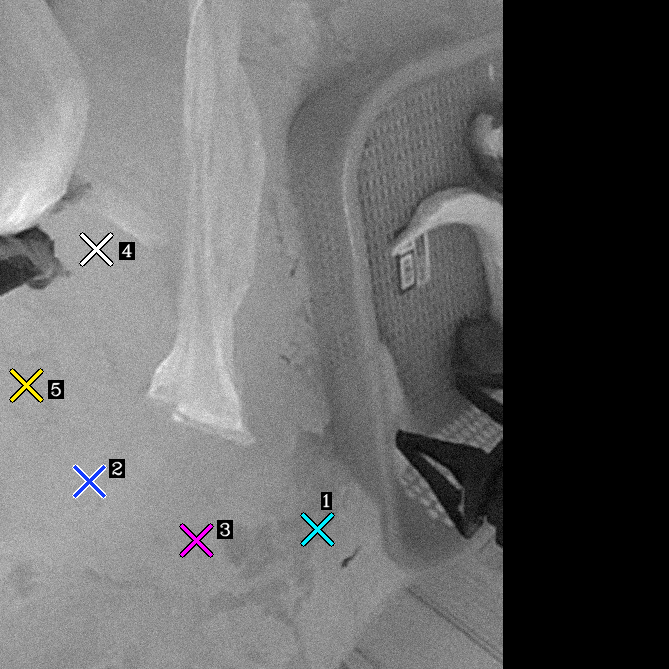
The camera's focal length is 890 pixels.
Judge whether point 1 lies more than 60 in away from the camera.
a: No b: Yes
a
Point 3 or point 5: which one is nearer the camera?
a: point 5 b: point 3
a
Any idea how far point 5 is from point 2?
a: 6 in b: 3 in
b
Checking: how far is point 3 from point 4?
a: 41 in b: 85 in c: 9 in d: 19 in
c
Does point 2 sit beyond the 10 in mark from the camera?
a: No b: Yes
b
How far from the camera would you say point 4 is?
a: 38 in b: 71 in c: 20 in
c
